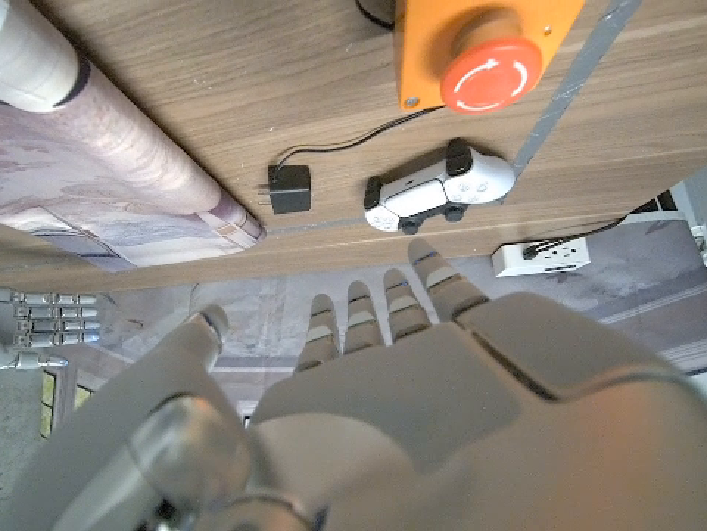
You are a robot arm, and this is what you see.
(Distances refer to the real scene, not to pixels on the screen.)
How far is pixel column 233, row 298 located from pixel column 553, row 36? 0.739 m
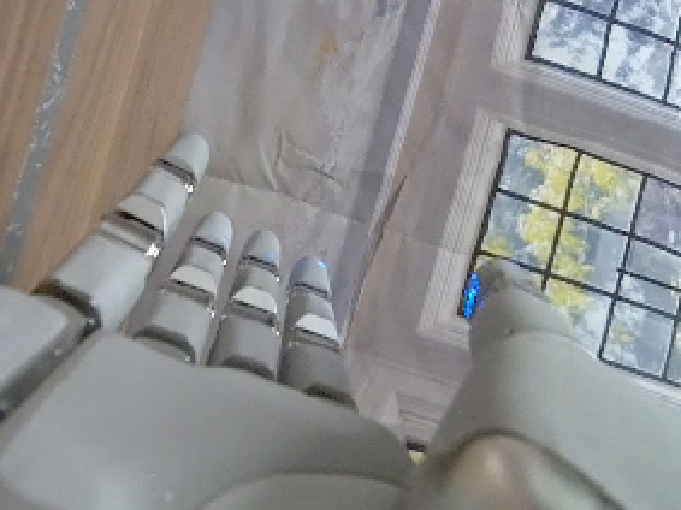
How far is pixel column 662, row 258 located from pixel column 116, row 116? 0.484 m
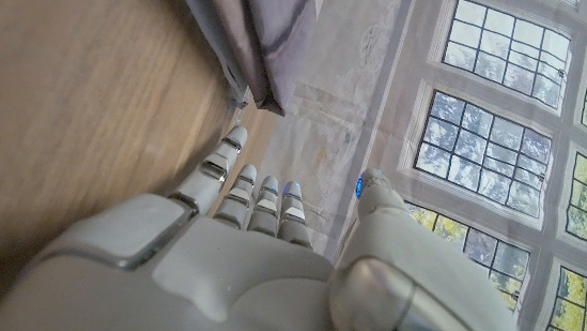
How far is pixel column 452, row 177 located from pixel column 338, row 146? 0.229 m
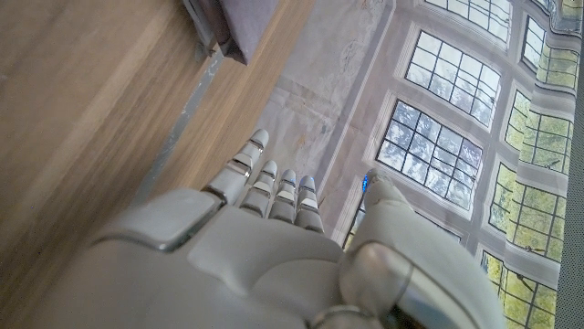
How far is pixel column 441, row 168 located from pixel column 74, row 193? 0.622 m
